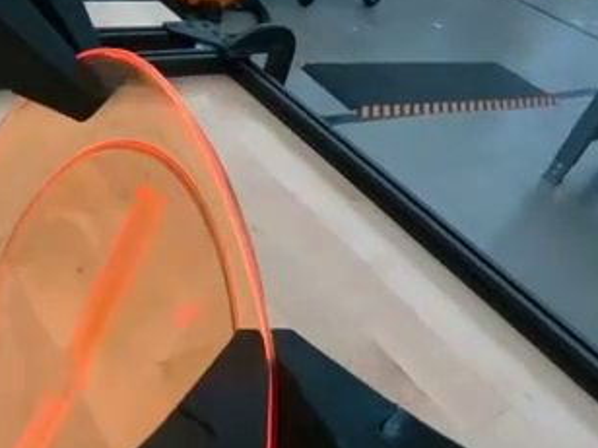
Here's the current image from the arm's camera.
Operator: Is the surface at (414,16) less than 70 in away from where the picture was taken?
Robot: No.
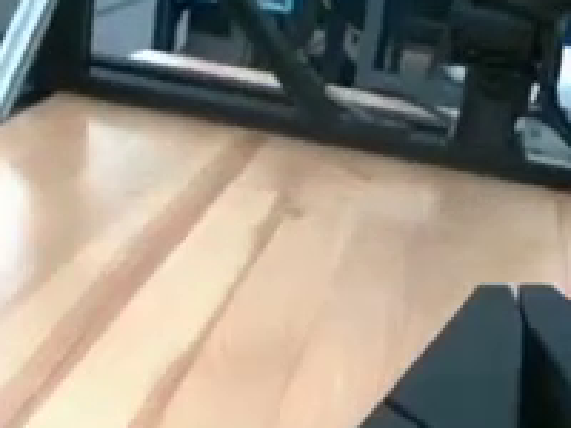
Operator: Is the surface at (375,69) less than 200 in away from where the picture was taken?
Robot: Yes.
